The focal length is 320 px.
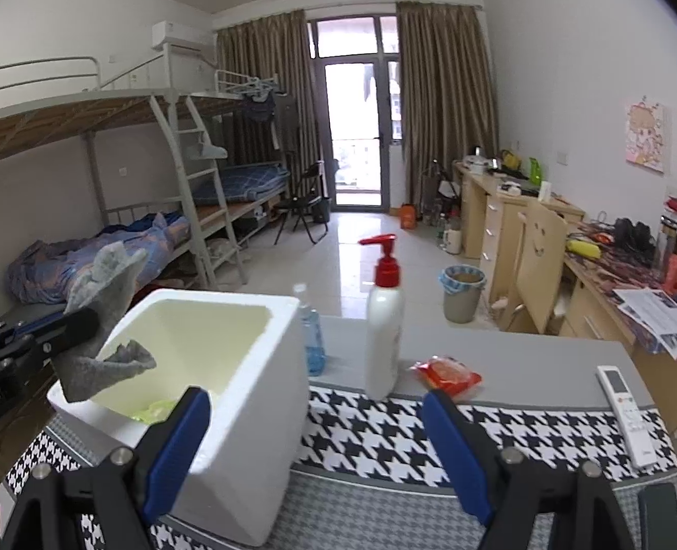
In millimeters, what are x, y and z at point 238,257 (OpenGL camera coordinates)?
(-734, 137, -2249)

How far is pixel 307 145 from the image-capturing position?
3607mm

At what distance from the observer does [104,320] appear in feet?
0.475

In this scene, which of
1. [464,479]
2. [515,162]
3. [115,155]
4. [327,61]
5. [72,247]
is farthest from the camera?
[327,61]

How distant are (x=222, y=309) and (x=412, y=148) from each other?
3581 millimetres

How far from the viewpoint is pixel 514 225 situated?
1.543 m

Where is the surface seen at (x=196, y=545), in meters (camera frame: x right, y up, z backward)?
(-0.130, -0.250, -0.189)

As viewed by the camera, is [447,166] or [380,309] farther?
[447,166]

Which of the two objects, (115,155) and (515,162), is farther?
(515,162)

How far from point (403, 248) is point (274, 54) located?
9.378ft

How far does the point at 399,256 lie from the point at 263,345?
255.2 centimetres

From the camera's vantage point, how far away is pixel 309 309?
15.21 inches

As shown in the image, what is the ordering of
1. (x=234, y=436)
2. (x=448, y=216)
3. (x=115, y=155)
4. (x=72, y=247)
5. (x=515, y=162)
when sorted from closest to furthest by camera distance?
(x=234, y=436), (x=72, y=247), (x=115, y=155), (x=515, y=162), (x=448, y=216)

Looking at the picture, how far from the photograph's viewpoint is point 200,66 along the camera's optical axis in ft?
9.992

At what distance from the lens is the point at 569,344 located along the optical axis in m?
0.429

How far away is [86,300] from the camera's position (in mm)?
140

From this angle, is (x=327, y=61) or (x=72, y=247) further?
(x=327, y=61)

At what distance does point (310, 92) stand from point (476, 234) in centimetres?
251.8

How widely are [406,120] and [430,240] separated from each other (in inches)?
57.44

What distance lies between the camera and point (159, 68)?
2.396 m

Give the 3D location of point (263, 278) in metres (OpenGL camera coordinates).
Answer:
(-0.579, -0.020, -2.407)

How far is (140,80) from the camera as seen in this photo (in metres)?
2.200

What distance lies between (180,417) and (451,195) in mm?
3148
